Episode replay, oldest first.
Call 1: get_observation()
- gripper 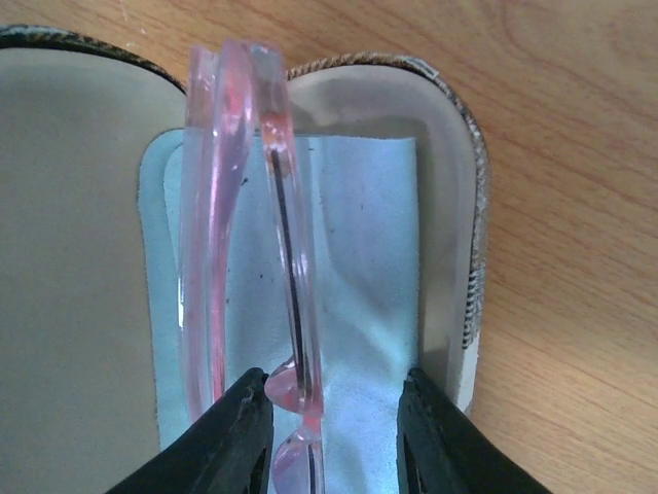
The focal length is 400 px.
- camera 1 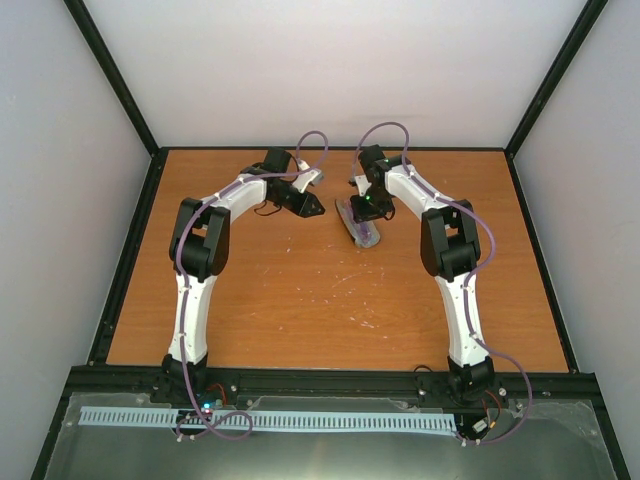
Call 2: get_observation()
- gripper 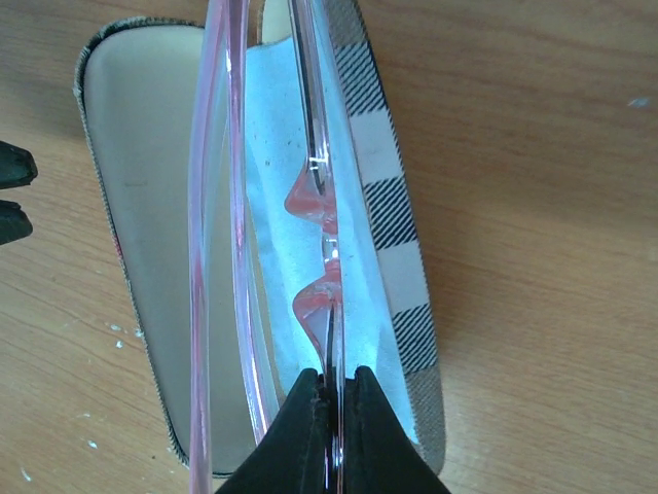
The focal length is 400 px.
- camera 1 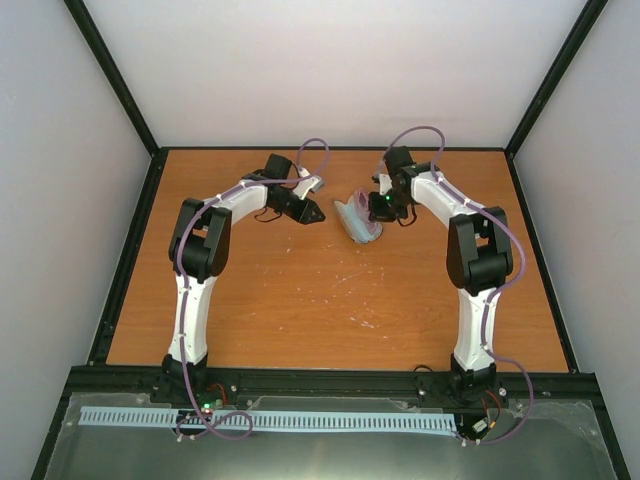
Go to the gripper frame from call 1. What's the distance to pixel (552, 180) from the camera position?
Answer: 9.5 cm
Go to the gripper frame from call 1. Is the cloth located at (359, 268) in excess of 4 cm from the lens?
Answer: yes
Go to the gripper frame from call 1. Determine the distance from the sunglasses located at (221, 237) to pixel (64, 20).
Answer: 7.7 cm
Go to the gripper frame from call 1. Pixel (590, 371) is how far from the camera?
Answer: 10.4 cm
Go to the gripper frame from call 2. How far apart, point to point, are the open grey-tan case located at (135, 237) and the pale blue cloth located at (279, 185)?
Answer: 5.2 cm
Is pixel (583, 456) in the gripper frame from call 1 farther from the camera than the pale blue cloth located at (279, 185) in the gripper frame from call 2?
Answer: no
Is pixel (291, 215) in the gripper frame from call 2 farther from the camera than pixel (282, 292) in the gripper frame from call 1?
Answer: yes
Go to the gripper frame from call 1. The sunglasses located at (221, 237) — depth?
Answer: 10.2 cm
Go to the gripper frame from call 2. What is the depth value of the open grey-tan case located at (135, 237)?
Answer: 13.5 cm
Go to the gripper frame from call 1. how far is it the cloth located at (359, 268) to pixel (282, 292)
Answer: 2.1 cm
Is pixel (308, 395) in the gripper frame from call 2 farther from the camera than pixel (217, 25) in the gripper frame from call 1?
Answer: no
